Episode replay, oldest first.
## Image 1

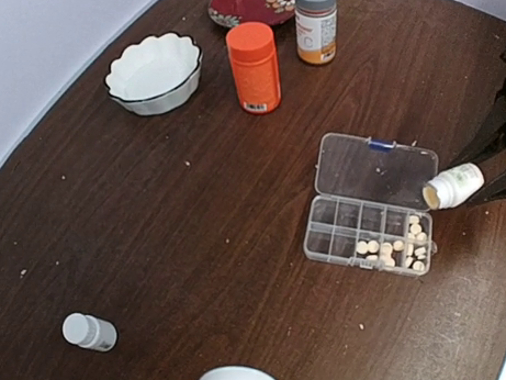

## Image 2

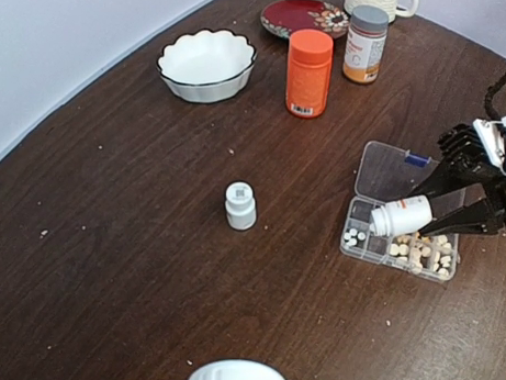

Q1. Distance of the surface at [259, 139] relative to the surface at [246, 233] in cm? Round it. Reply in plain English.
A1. From the surface at [246, 233] to the surface at [259, 139] it is 13 cm.

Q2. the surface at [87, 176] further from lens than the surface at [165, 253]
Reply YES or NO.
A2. YES

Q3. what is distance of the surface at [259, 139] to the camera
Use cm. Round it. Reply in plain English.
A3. The distance from the camera to the surface at [259, 139] comes out to 46 cm.

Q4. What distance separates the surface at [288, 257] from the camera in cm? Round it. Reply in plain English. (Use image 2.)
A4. The surface at [288, 257] appears at a camera distance of 37 cm.

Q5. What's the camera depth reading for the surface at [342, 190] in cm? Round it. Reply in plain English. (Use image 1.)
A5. The picture puts the surface at [342, 190] at a depth of 38 cm.

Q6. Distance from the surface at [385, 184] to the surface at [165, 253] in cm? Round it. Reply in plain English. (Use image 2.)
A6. The surface at [165, 253] and the surface at [385, 184] are 25 cm apart.

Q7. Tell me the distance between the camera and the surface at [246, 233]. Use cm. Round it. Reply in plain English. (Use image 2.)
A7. The z-distance from the camera to the surface at [246, 233] is 39 cm.

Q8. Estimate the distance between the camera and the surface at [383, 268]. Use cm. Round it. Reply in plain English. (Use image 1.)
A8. The depth at the surface at [383, 268] is 34 cm.

